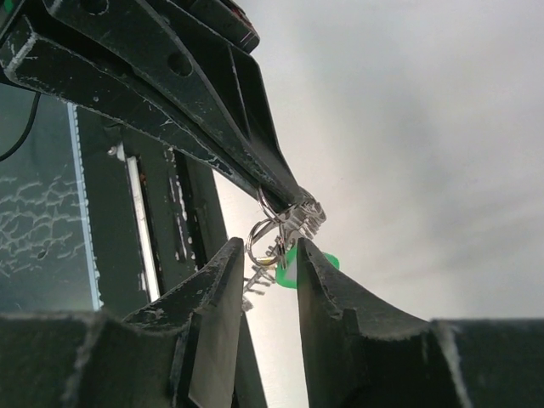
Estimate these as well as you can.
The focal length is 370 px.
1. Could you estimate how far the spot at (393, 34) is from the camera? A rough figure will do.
I'd say 405 mm.
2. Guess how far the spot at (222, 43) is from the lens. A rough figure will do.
It's about 167 mm away.
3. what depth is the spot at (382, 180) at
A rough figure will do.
Looks like 375 mm.
